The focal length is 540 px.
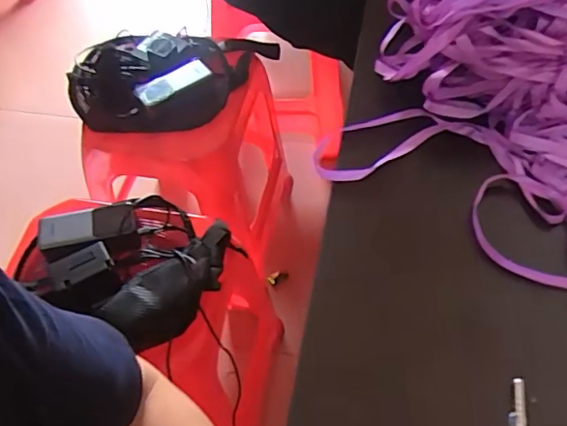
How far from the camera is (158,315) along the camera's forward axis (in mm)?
695

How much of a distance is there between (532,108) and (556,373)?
232 millimetres

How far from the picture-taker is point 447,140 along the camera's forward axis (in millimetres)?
510

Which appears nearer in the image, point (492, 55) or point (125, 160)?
point (492, 55)

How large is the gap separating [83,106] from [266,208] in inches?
21.90

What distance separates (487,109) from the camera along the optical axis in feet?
1.672

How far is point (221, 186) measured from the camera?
959mm

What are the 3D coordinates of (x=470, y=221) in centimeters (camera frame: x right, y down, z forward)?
(16.0, 0.7, 46.5)

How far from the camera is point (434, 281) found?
449 mm

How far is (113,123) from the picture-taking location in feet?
3.122

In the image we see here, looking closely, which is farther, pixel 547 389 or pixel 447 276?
pixel 447 276

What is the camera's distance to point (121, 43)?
103.7 centimetres

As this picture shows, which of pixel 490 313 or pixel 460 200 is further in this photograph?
pixel 460 200

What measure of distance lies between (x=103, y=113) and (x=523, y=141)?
0.720 metres

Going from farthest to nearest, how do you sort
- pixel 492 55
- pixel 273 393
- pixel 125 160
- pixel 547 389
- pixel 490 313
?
pixel 273 393
pixel 125 160
pixel 492 55
pixel 490 313
pixel 547 389

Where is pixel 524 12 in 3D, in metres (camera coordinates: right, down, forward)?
(0.209, -0.174, 0.469)

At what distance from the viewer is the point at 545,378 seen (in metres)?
0.388

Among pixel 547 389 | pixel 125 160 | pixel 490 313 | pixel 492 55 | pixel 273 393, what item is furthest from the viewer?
pixel 273 393

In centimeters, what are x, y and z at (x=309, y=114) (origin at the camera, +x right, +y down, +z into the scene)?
(6.8, -26.0, 143.8)

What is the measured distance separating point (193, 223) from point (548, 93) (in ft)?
1.725

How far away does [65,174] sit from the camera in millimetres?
1779

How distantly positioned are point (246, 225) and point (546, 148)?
0.651 metres

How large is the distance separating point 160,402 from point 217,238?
36.2cm
